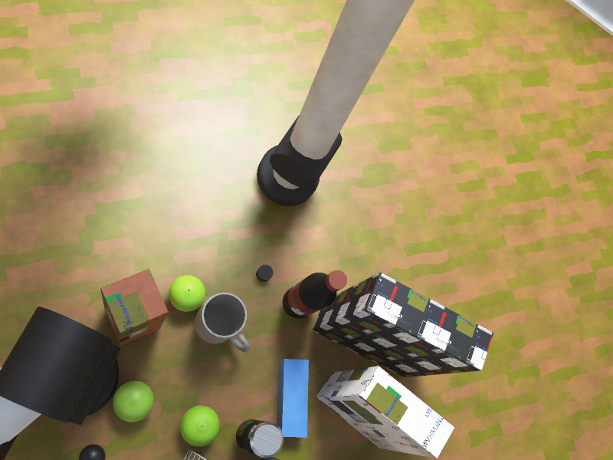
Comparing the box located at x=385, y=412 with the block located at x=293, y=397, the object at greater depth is the block.
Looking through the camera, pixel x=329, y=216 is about 1.208 metres away.
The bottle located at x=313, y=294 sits 0.985 metres from the camera.
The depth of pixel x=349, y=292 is 1.019 metres.
